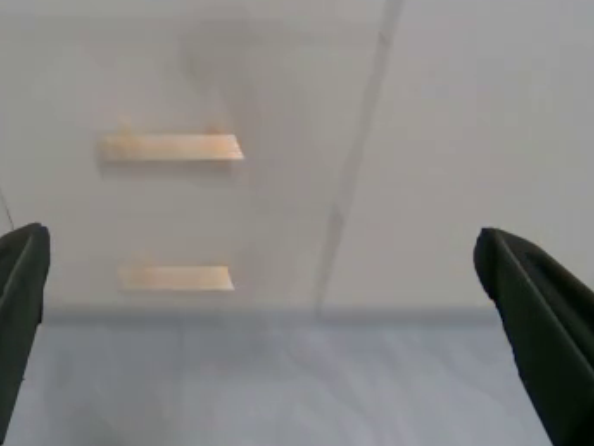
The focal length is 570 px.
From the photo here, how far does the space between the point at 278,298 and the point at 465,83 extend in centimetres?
37.7

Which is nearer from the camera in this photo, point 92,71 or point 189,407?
point 92,71

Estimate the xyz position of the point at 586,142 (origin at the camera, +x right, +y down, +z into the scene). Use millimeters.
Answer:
(304, -84, 647)

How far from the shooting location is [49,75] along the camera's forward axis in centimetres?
50.0

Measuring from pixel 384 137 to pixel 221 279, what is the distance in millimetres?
281

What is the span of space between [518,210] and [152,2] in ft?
1.600

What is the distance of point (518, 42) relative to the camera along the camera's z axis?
0.543 meters

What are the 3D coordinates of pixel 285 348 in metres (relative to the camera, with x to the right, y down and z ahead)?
(-0.020, 0.200, 0.896)

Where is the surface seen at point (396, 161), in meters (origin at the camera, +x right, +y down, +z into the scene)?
(0.104, -0.065, 0.633)

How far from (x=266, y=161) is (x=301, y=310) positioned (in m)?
0.293

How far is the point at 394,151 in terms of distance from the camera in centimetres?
62.2

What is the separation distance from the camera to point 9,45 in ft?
1.560

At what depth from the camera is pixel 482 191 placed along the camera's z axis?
2.248 feet

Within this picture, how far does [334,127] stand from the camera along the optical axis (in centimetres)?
58.7

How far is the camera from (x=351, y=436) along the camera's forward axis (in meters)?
0.820

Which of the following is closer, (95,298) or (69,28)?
(69,28)

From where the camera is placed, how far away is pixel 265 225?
0.683 m

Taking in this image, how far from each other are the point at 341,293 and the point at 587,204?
0.320 meters

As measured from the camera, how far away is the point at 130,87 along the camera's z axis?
0.522 meters

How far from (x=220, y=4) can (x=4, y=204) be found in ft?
1.118
